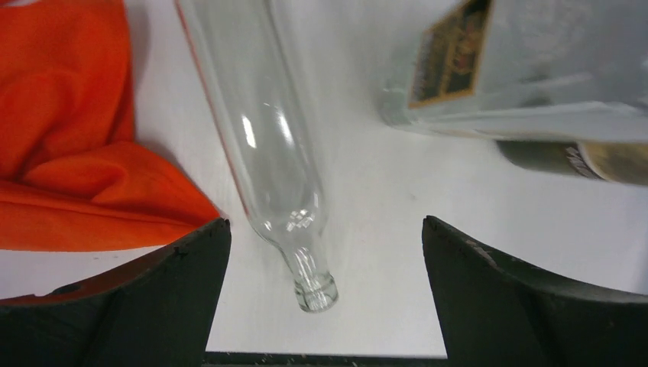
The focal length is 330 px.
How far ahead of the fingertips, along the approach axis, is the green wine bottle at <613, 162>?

42 mm.

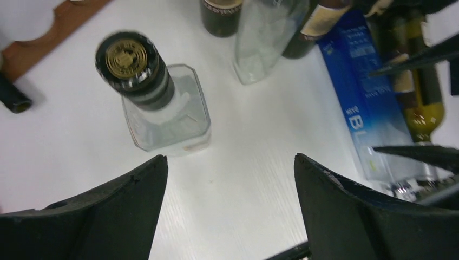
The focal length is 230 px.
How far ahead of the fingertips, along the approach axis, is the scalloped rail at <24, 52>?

232 mm.

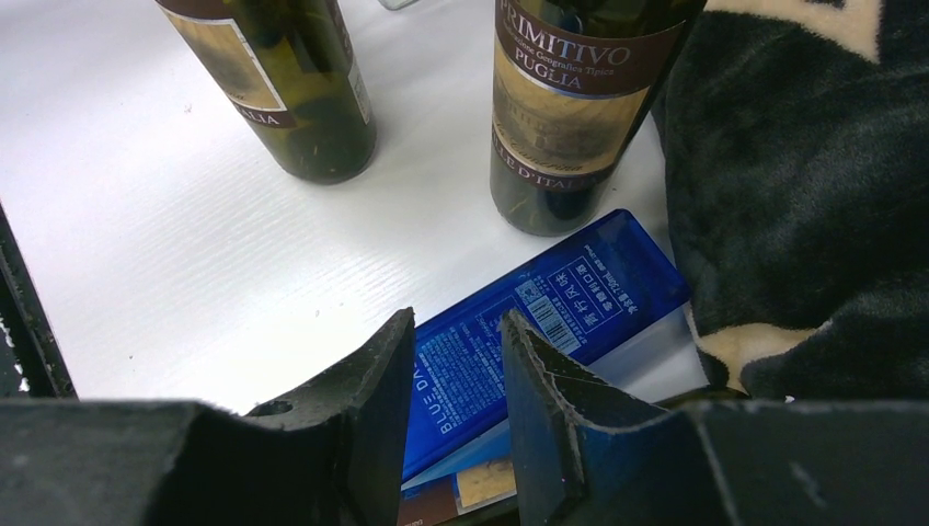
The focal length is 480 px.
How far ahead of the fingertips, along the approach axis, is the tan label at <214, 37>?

121 mm.

